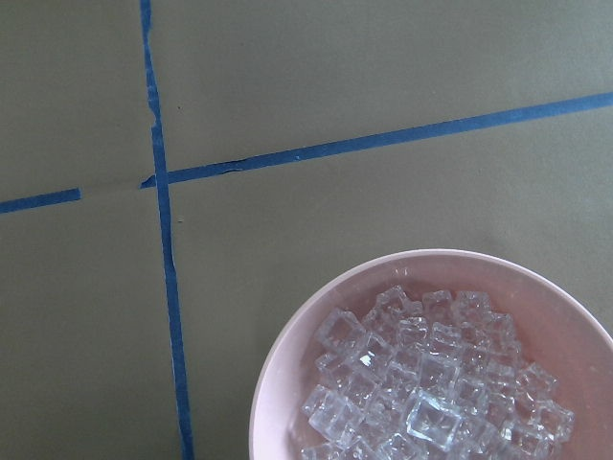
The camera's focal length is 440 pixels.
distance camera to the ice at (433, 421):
10.9 in
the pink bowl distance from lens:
9.9 in
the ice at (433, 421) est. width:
1.1 in
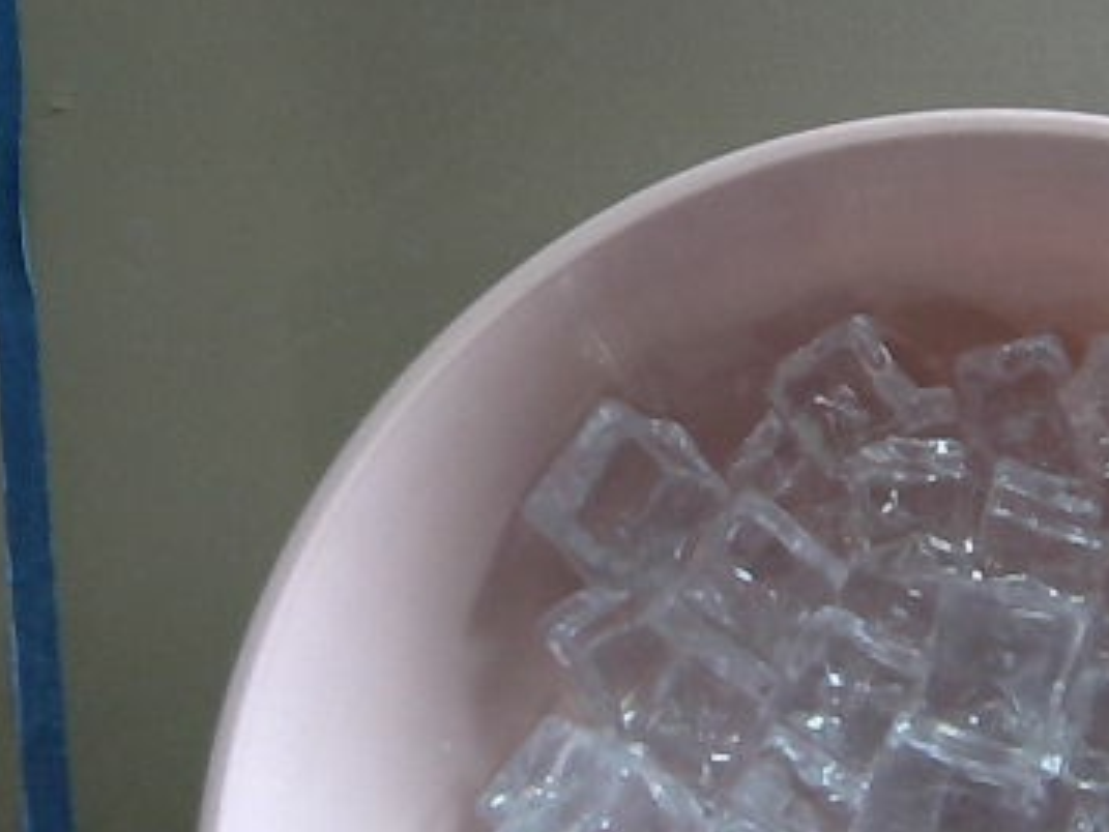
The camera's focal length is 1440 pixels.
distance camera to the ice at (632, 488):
9.5 in
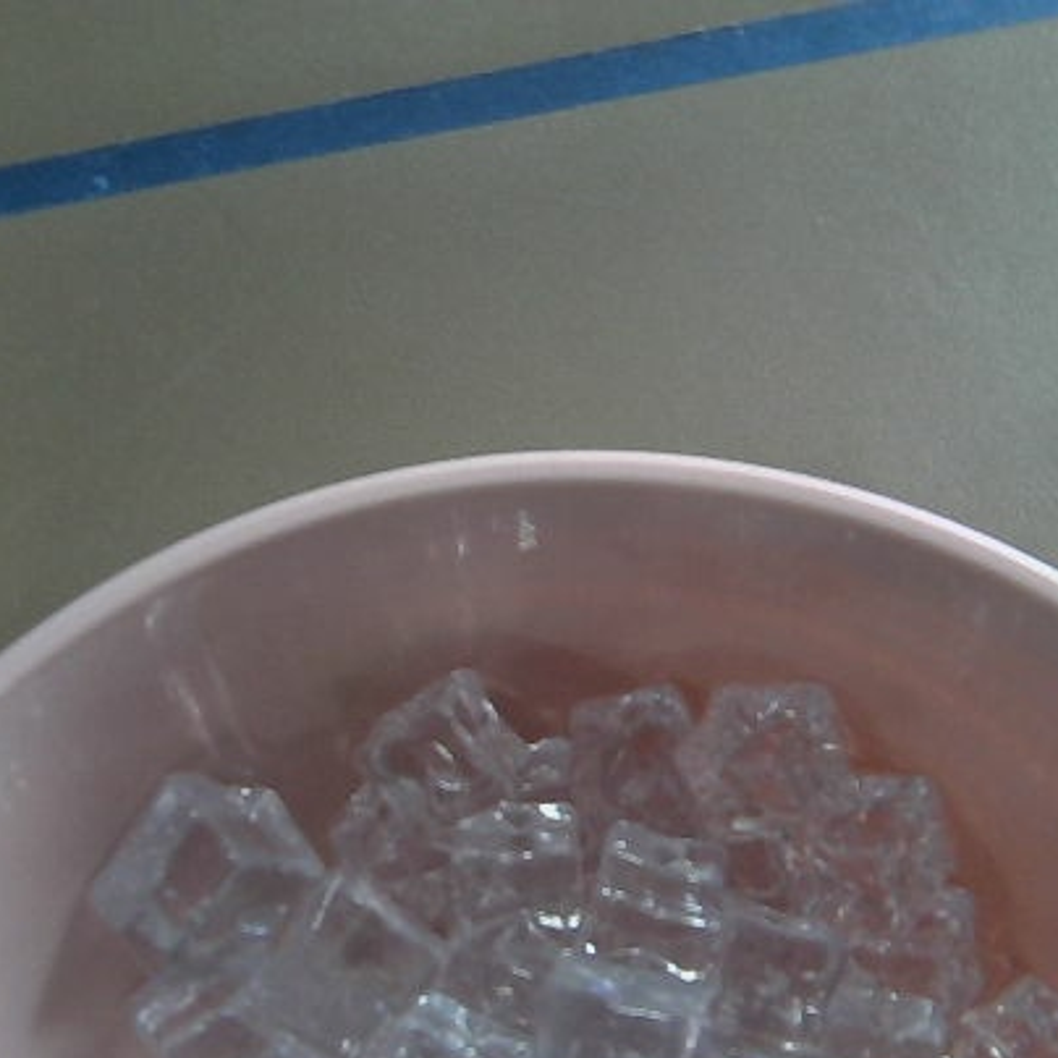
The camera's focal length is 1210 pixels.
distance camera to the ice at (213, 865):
7.3 in
